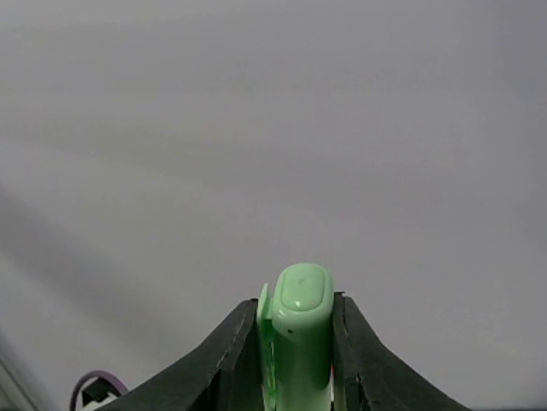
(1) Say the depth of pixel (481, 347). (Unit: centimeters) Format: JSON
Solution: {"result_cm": 71.4}
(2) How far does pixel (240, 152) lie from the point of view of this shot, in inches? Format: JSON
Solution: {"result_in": 28.1}
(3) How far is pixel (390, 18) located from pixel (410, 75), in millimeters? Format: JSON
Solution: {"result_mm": 72}
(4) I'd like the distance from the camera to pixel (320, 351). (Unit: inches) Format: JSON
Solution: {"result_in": 5.2}
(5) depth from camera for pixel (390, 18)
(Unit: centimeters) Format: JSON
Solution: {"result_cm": 69.0}
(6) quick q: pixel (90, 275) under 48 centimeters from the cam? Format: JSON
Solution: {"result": false}
